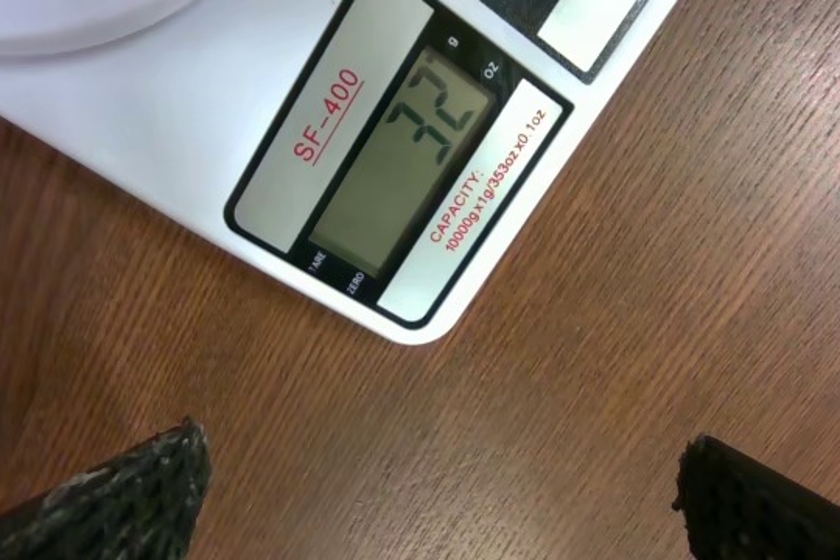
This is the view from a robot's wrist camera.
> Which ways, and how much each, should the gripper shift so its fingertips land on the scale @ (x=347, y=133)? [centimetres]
2.3 to the left; 5.2 up; 4.7 forward
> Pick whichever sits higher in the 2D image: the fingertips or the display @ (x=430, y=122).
The display @ (x=430, y=122)
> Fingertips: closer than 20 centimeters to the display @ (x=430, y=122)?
Yes
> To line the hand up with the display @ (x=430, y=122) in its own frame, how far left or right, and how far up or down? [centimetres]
0.5 to the left; 5.4 up
